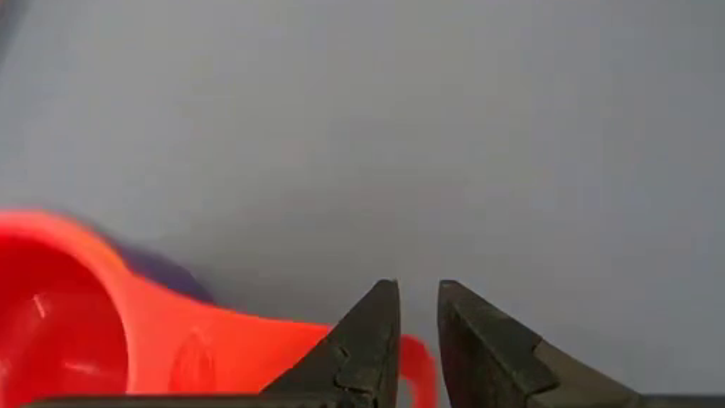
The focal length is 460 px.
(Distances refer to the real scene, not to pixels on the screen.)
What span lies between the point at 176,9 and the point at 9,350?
0.129 m

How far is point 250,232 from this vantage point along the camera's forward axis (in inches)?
6.20

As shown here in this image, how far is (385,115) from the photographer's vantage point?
0.517ft

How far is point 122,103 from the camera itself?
0.171 m

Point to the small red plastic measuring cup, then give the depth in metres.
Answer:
(24,334), 0.146 metres

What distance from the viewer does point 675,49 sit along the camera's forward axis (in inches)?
5.81

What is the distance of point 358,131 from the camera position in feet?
0.518

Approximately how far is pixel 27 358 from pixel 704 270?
0.702 feet

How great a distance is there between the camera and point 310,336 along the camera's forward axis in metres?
0.117

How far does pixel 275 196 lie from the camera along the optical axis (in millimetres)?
158

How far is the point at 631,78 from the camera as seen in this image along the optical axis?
0.148 meters

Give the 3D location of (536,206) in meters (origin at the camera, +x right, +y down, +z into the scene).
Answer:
(0.056, 0.001, 0.146)

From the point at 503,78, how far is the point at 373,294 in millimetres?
97

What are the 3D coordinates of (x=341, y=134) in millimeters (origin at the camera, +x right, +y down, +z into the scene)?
(-7, -24, 159)

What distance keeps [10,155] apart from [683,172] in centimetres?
23.4

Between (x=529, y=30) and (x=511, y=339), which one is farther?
(x=529, y=30)

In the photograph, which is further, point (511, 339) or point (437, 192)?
point (437, 192)
